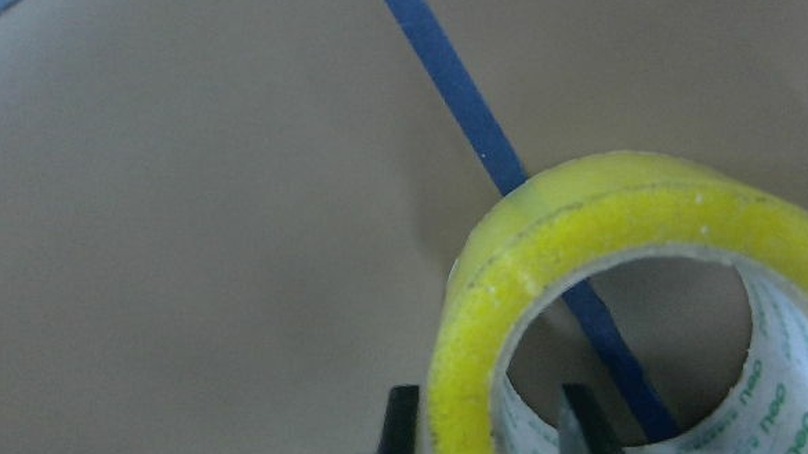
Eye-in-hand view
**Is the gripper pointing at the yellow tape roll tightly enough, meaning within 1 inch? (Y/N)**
N

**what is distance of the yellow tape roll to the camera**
6.4 inches

